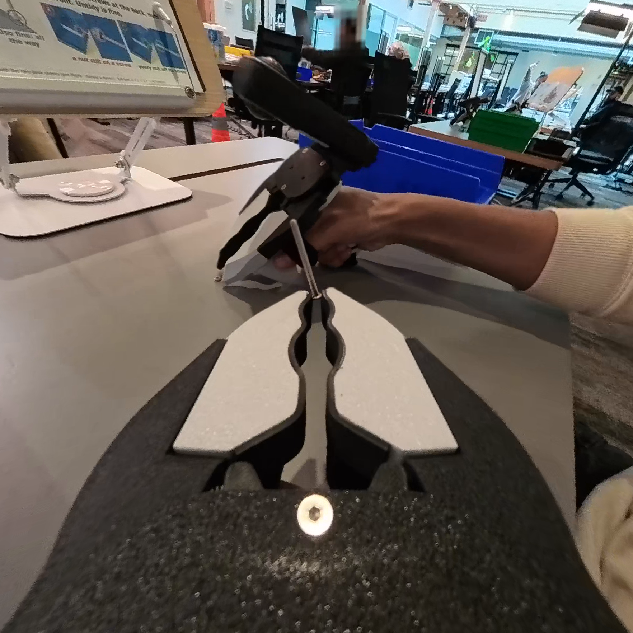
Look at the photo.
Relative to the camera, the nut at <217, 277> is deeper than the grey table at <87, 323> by 0.065 m.
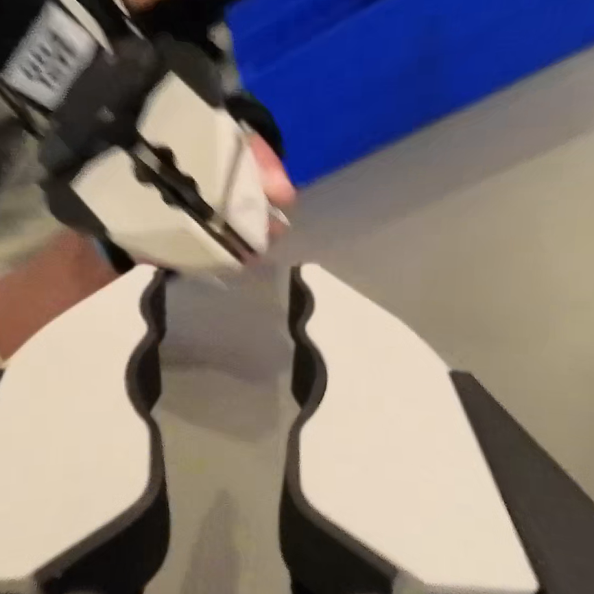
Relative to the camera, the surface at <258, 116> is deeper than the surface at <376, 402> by 0.137 m.
